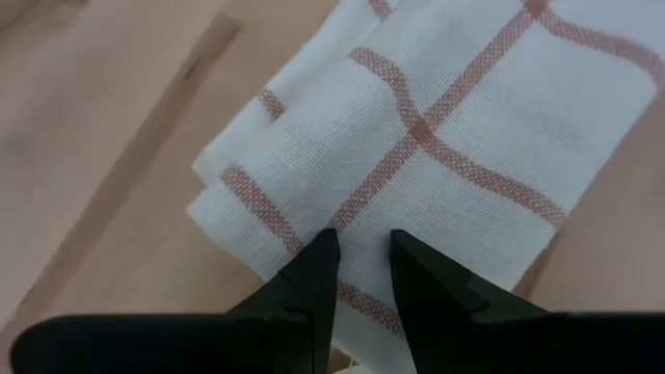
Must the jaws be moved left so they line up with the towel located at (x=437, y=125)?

no

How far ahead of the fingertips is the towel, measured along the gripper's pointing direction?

1.5 cm

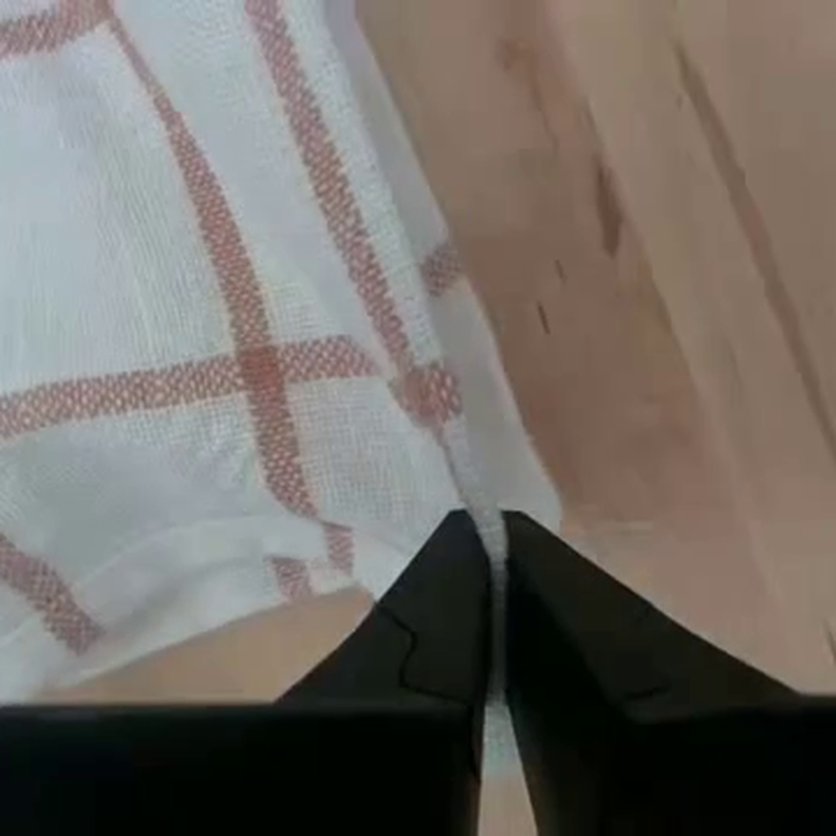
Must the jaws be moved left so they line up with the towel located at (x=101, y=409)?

yes

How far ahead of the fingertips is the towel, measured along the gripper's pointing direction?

3.8 cm

